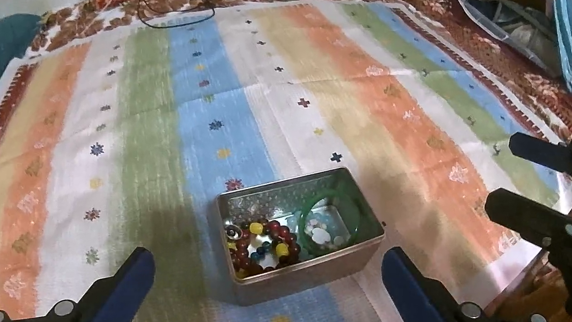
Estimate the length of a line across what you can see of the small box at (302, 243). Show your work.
True span ≈ 11.0 cm
Edge pixels: (286, 179), (314, 286)
Span in pixels = √((314 - 286)² + (286 - 179)²) = 111 px
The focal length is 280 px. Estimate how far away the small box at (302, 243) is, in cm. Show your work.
Distance = focal length × true span / span in pixels = 280 × 11.0 / 111 = 27.7 cm
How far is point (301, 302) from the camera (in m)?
0.256
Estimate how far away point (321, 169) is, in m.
0.368
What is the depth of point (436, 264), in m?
0.270
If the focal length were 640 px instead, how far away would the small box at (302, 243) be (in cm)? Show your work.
Distance = focal length × true span / span in pixels = 640 × 11.0 / 111 = 63.4 cm
